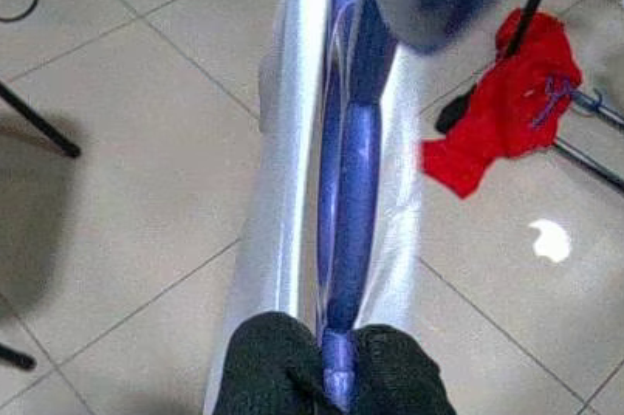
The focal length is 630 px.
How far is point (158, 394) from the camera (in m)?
0.872
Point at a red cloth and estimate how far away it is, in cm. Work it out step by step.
Location: (517, 106)
Edge pixels: (477, 87), (553, 137)
Size in pixels = √((553 − 477)² + (137 − 87)²) = 91 px
Physical size ≈ 15.6 cm
Distance = focal length × physical size ÷ size in pixels = 630 × 15.6 ÷ 91 = 108.0 cm
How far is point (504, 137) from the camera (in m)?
1.059
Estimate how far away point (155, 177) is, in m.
1.050
